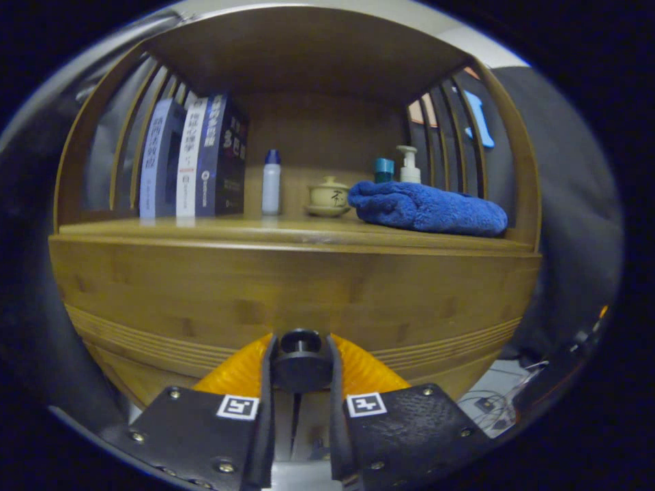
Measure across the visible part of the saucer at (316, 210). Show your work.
True size ≈ 7.1 cm
Edge pixels: (306, 210), (347, 211)
Size in the image = √((347 − 306)² + (211 − 210)²) = 41 px
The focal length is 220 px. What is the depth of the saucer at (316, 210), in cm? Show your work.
Distance = focal length × true size ÷ size in the image = 220 × 7.1 ÷ 41 = 38.1 cm
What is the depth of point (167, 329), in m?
0.14
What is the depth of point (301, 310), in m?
0.14
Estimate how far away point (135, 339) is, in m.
0.14
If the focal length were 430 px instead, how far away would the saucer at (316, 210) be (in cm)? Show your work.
Distance = focal length × true size ÷ size in the image = 430 × 7.1 ÷ 41 = 74.5 cm
